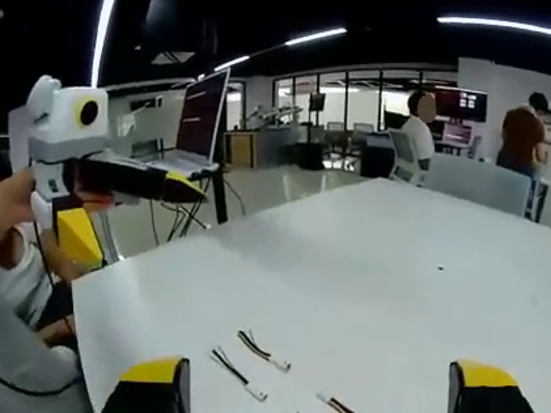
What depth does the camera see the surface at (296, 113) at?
18.8 ft
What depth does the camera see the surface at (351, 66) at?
17.5 ft
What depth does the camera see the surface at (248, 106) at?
21.0 ft
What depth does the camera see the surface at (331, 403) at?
0.7 ft
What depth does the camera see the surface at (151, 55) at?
14.7 ft
